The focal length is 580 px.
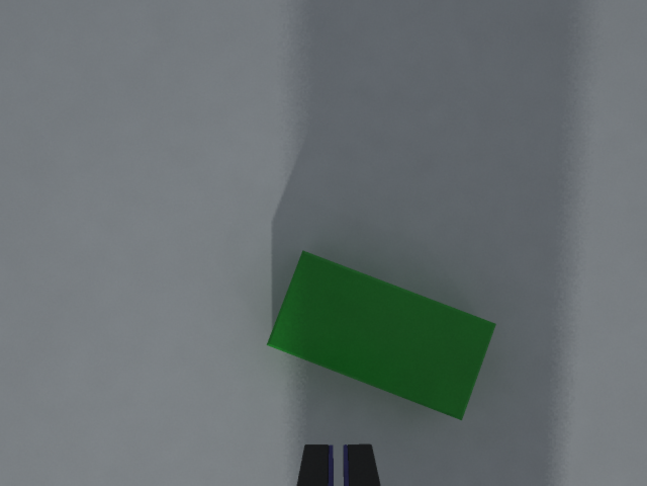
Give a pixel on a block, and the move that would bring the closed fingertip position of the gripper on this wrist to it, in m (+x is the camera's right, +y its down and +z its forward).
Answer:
(381, 334), offset (0.019, -0.013, 0.094)

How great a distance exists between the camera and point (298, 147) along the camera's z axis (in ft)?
0.810

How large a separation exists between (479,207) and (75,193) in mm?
172

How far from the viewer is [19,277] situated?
24.4 centimetres

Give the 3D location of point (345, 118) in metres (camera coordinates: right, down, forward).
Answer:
(0.009, -0.053, 0.248)

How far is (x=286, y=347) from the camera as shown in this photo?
0.218 m

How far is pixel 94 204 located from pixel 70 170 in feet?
0.059

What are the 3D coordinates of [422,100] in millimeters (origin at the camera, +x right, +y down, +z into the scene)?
(42, -61, 248)

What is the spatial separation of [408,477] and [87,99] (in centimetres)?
20.9

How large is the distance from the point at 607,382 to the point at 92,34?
0.864ft

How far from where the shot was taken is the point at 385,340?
21.8cm

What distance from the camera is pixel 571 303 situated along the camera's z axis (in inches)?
9.51

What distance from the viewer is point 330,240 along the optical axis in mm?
244

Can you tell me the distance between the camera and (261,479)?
0.237 m

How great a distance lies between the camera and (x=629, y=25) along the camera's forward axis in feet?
0.820
